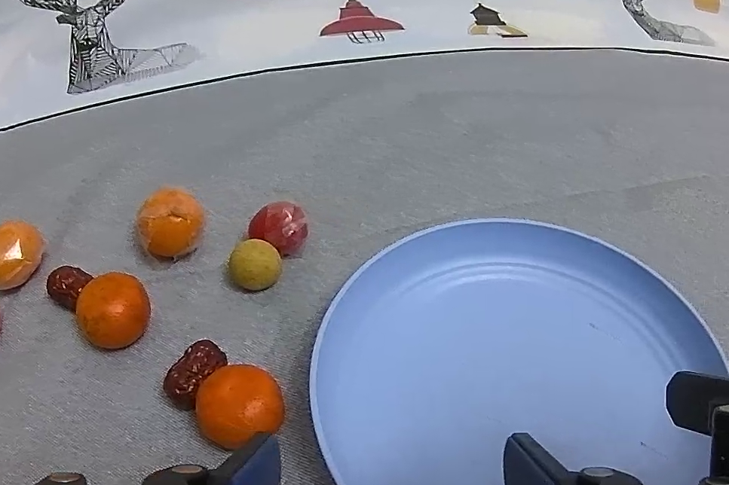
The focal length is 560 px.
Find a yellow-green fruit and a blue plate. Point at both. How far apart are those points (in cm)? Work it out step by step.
Yellow-green fruit: pixel (255, 265), depth ≈ 27.7 cm
Blue plate: pixel (473, 333), depth ≈ 27.1 cm
Difference in the image plane ≈ 11.4 cm
Depth difference = 27.7 - 27.1 = 0.6 cm
Total distance = √(difference in the image plane² + depth difference²) = √(11.4² + 0.6²) = 11.4 cm
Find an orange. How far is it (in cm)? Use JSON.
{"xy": [238, 401], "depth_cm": 21.8}
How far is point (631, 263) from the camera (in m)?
0.281
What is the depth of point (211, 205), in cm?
32.2
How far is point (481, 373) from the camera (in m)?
0.257
